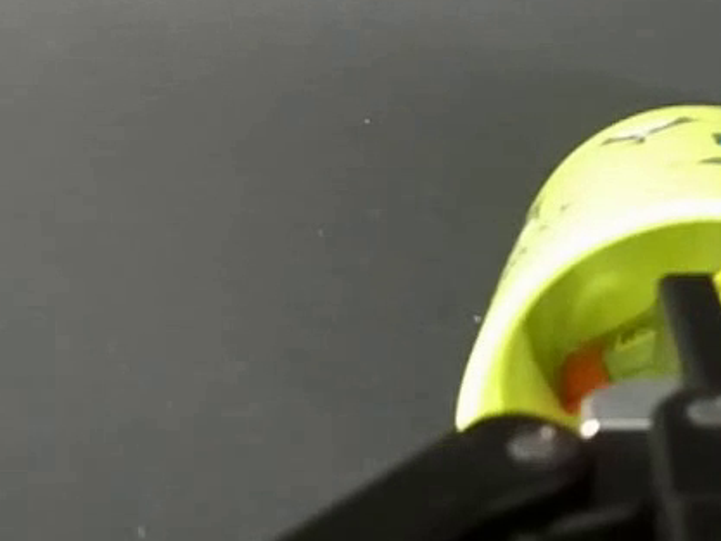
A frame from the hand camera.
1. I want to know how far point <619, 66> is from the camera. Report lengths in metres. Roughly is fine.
It's 0.28 m away.
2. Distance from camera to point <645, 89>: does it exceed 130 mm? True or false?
True
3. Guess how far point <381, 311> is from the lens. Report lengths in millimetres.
It's 317 mm away.
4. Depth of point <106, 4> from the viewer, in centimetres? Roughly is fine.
Point <106, 4> sits about 31 cm away.
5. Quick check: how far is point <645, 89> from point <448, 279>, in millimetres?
Estimated: 67 mm.
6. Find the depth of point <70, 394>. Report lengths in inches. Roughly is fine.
Around 13 in.
